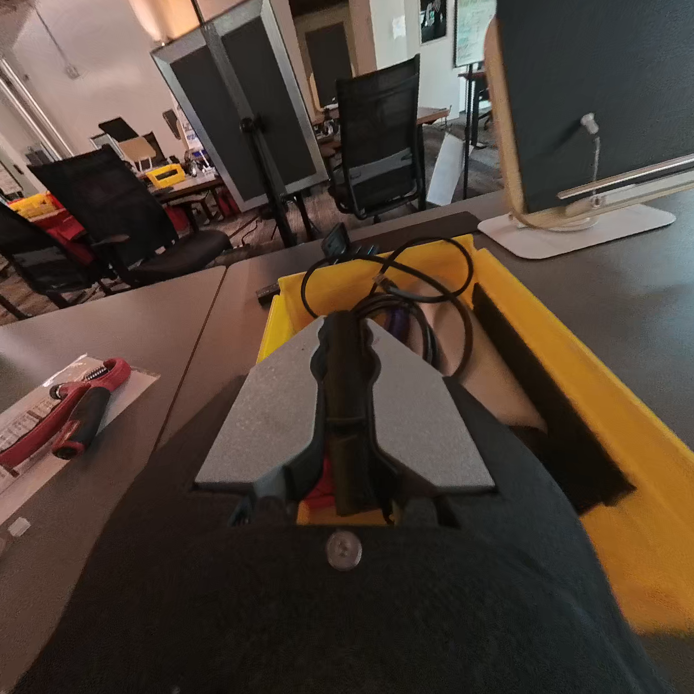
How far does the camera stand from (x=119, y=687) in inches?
1.46

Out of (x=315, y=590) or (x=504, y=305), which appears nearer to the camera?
(x=315, y=590)

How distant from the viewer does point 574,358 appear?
17.6 cm

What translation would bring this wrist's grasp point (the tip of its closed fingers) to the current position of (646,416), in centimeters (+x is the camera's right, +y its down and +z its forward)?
(14.0, 4.7, -1.6)

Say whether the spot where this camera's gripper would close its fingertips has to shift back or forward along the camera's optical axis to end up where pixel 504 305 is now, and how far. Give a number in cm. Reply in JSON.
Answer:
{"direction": "forward", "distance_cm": 9.4}

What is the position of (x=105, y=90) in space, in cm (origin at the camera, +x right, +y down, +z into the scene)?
(-405.8, -430.1, 489.0)

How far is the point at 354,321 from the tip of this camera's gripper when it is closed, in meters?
0.124

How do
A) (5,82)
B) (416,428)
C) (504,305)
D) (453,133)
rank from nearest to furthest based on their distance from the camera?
1. (416,428)
2. (504,305)
3. (453,133)
4. (5,82)

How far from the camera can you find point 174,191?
6.380ft

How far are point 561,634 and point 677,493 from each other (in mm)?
141

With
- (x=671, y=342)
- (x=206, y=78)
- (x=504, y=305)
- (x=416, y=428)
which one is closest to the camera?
(x=416, y=428)

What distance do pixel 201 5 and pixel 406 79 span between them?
19.716 feet

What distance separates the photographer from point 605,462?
15.4cm

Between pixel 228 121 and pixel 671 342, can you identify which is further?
pixel 228 121

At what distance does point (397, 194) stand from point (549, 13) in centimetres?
164.5

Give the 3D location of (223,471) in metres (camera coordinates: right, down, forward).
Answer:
(-0.028, 0.028, 0.066)

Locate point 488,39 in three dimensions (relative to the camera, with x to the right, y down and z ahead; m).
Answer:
(0.148, -0.322, 0.305)

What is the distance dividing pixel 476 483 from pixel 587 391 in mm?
151

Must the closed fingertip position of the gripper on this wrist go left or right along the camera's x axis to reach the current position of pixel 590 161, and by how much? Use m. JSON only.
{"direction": "right", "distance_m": 0.272}

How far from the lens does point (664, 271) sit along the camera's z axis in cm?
34.7

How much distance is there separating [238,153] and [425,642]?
822 millimetres

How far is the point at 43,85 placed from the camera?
15.563 ft

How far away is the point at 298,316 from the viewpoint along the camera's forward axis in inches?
13.53

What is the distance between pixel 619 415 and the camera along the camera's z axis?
149 millimetres

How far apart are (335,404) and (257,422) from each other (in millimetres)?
152

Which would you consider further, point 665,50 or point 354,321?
point 665,50

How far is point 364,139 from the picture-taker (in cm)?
154.8
